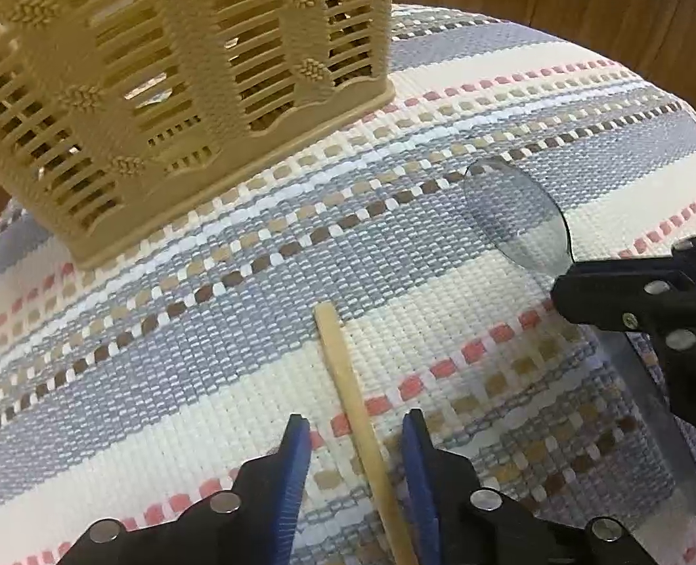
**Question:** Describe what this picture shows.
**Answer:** Gripper fingers are positioned around a thin wooden stick on a striped woven cloth, with a tan plastic basket behind and another dark gripper by a clear plastic spoon at the right.

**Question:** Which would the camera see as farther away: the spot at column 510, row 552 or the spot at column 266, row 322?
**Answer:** Checking the spot at column 510, row 552 against the spot at column 266, row 322, the farther from the camera turns out to be the spot at column 266, row 322.

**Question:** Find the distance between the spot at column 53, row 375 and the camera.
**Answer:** The spot at column 53, row 375 lies at roughly 0.139 m from the camera.

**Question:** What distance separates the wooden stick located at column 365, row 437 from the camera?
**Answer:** From where the picture was taken, the wooden stick located at column 365, row 437 is about 0.122 m away.

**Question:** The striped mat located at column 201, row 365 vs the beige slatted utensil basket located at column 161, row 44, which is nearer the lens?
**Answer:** Comparing the striped mat located at column 201, row 365 and the beige slatted utensil basket located at column 161, row 44, the smaller distance from the camera belongs to the beige slatted utensil basket.

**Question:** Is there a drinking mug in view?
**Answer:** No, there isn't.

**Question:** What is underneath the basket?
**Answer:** A striped woven cloth

